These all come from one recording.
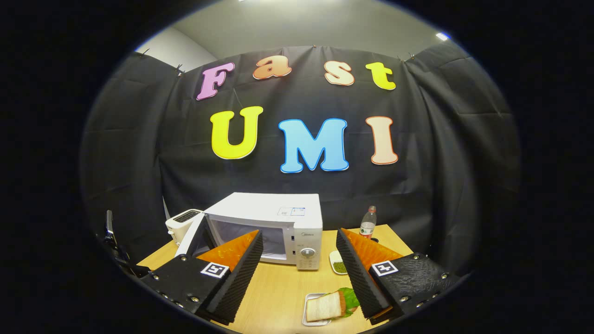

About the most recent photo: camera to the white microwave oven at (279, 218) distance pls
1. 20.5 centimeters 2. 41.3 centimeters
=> 2. 41.3 centimeters
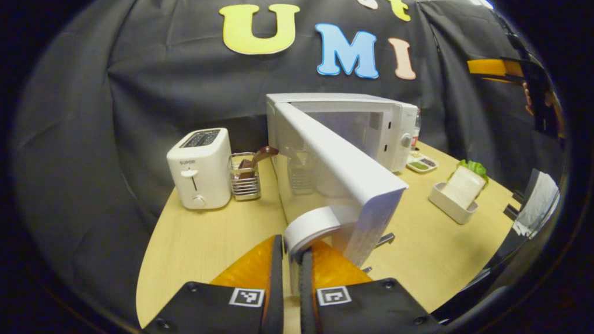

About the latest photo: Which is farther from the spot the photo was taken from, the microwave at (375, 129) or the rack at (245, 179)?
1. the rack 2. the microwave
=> 2. the microwave
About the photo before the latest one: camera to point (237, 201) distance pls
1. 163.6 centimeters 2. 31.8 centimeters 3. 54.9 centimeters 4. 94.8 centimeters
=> 3. 54.9 centimeters
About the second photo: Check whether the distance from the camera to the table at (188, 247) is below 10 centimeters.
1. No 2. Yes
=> 1. No
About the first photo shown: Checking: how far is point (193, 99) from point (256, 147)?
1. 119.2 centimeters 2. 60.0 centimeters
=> 2. 60.0 centimeters
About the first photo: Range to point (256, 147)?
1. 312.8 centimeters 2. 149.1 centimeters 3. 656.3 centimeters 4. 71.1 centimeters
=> 4. 71.1 centimeters
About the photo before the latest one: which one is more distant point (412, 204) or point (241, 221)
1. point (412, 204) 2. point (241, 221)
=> 1. point (412, 204)
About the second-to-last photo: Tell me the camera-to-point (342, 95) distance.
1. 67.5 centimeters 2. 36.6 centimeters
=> 1. 67.5 centimeters
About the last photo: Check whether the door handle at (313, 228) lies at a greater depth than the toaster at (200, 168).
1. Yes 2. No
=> 2. No
